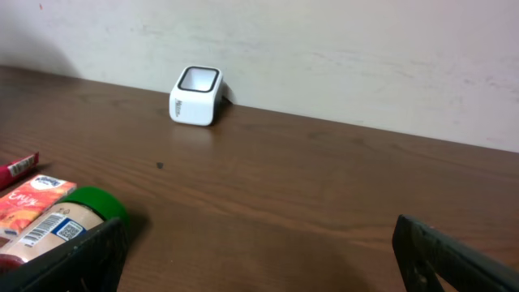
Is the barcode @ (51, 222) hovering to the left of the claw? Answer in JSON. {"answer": true}
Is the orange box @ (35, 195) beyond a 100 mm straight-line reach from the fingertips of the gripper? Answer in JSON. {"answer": true}
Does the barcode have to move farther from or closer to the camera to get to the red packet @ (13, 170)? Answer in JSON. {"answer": "farther"}
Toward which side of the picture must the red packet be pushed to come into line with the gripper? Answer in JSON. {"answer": "right"}
